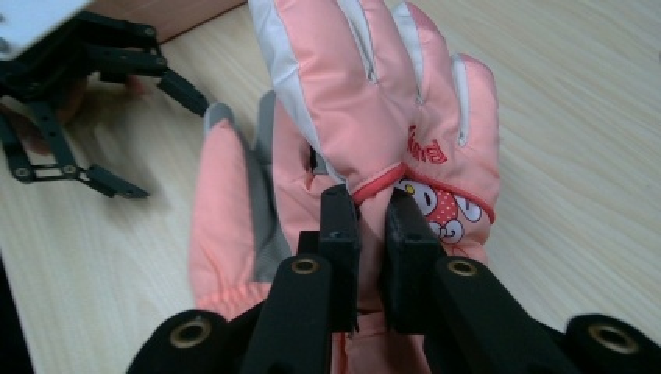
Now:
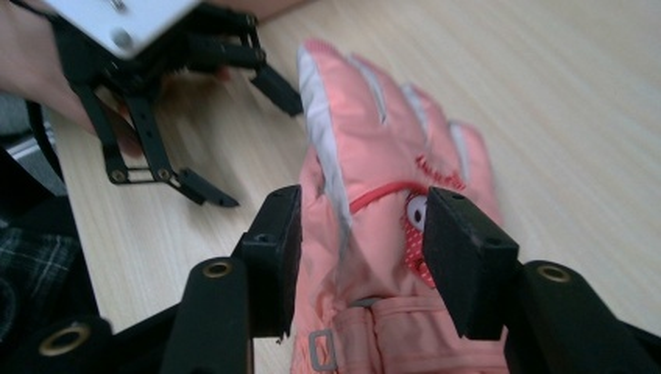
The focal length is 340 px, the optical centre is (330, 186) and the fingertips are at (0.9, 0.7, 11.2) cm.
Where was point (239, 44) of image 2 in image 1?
[140, 53]
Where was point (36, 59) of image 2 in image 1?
out of view
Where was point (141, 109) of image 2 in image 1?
[42, 112]
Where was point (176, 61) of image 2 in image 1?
[79, 70]
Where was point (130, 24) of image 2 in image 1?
[8, 32]
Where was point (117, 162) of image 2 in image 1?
[21, 161]
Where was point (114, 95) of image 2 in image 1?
[19, 103]
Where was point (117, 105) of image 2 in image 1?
[24, 111]
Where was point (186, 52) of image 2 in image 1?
[87, 62]
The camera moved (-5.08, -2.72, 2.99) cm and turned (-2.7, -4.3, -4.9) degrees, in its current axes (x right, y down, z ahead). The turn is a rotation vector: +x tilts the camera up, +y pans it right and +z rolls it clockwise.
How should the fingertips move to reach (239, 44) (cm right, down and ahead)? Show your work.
Match in image 1: (140, 53)
Lens distortion: small
With the camera's turn undone = (140, 53) rotated by (2.7, 4.3, 4.9) degrees = (181, 25)
Parallax in x = 181 - 239 = -58 px
Pixels from centre = 181 - 330 = -149 px
Depth = (focal length * move right - pixels from centre * move ahead) / parallax = (340 * (-5.08) - (-149) * 2.99) / (-58) = (-1727.2 - (-445.51)) / (-58) = -1281.69 / (-58) = 22.1 cm
Right of the camera = (x - centre x) * depth / focal length = (239 - 330) * 22.1 / 340 = -5.9 cm
Down from the camera = (y - centre y) * depth / focal length = (44 - 186) * 22.1 / 340 = -9.2 cm
Offset = (right, down, depth) - fingertips = (-5.9, -9.2, 22.1) - (0.9, 0.7, 11.2) = (-6.8, -9.9, 10.9) cm
Would closing now pinch that exact spot? no
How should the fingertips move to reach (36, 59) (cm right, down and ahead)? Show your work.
Match in image 1: out of view, so can't triangulate
Depth ≈ 16.8 cm
Right of the camera = (x - centre x) * depth / focal length = (36 - 330) * 16.8 / 340 = -14.5 cm
Down from the camera = (y - centre y) * depth / focal length = (59 - 186) * 16.8 / 340 = -6.3 cm
Offset = (right, down, depth) - fingertips = (-14.5, -6.3, 16.8) - (0.9, 0.7, 11.2) = (-15.4, -7.0, 5.6) cm
Would closing now pinch that exact spot? no
